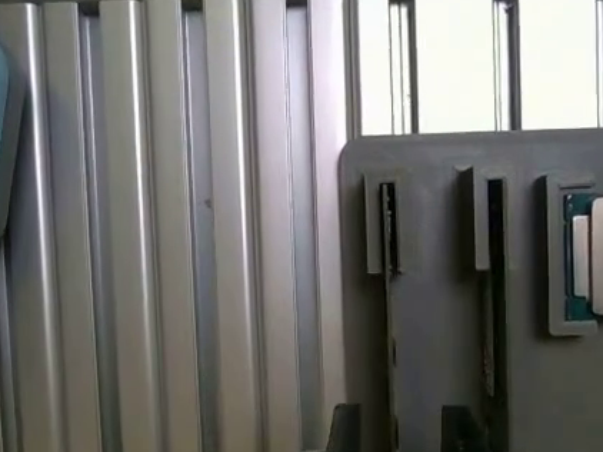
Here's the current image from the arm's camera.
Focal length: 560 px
How far does the point at <20, 20> lie from the point of view of this shot? Answer in a sentence.

Relative to the camera, the point at <20, 20> sits at a depth of 23.3 cm.

Please tell me the depth of the point at <593, 271> as seen from the camera. Answer in a sentence.

The estimated depth of the point at <593, 271> from the camera is 18.7 cm.

depth from camera for the grey tray at pixel <443, 341>
Answer in a sentence.

The depth at the grey tray at pixel <443, 341> is 20.6 cm.

Tell me how far it is between the grey tray at pixel <443, 341> and the point at <402, 162>. Answer in a sentence.

The real-world distance between the grey tray at pixel <443, 341> and the point at <402, 162> is approximately 6.9 cm.

What depth does the camera see the point at <402, 162> at? Answer in a sentence.

The depth of the point at <402, 162> is 20.9 cm.

Is the gap between the camera and the point at <409, 100> smaller than 13 cm? Return a boolean.

False

How far off is the point at <385, 0> from whoever took this picture? Answer in a sentence.

Measured from the camera, the point at <385, 0> is 21.9 cm away.

